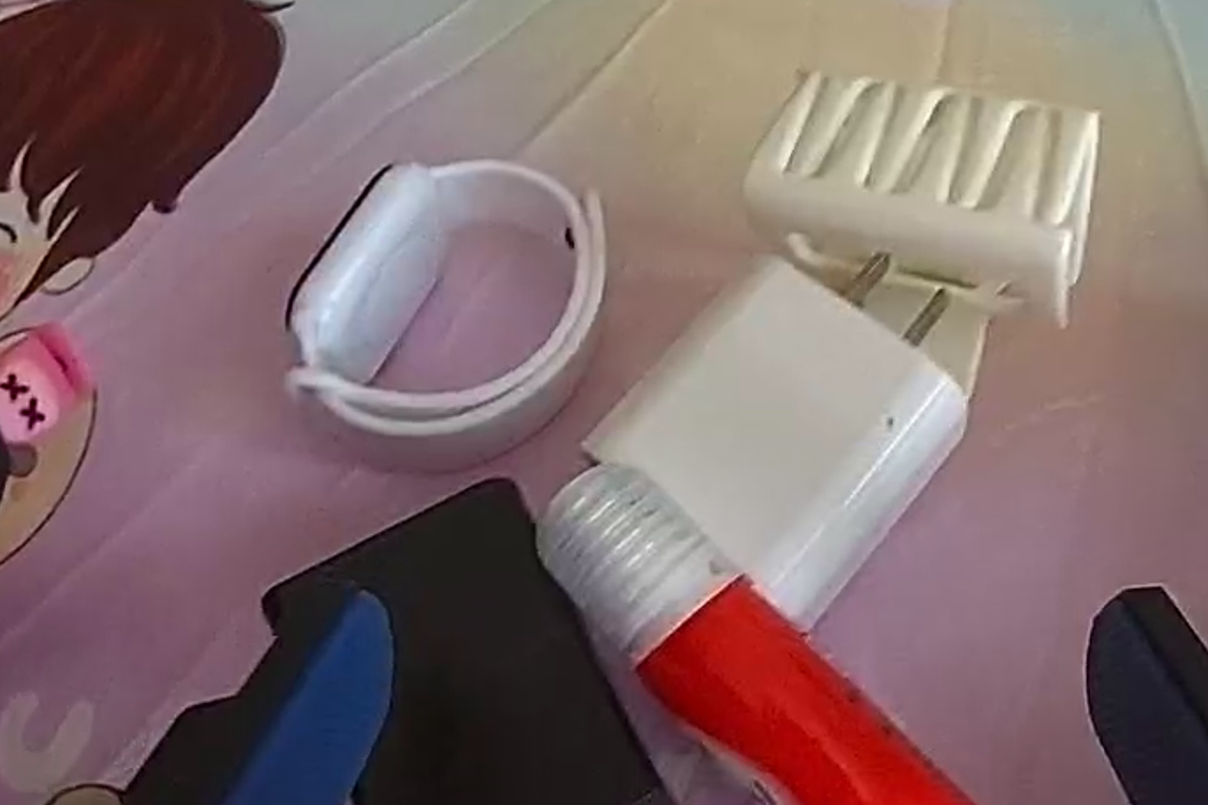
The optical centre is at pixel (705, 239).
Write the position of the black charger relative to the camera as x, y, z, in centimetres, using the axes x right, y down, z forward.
-2.7, 5.9, 12.4
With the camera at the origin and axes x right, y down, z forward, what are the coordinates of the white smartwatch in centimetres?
-5.8, -0.7, 17.3
